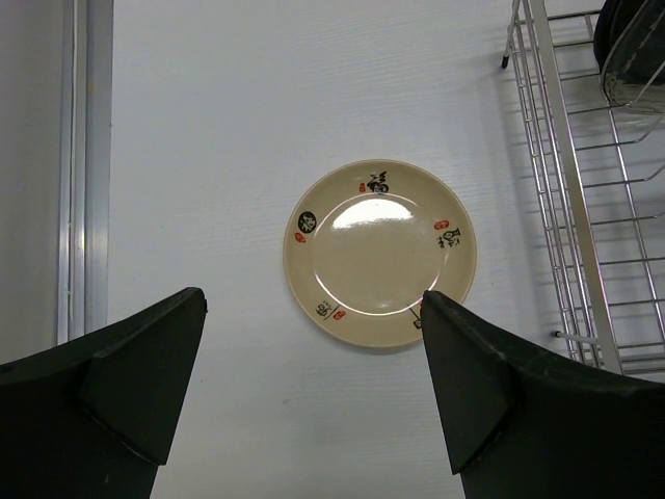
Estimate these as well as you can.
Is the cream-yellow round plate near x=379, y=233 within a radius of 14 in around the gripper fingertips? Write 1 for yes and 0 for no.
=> 1
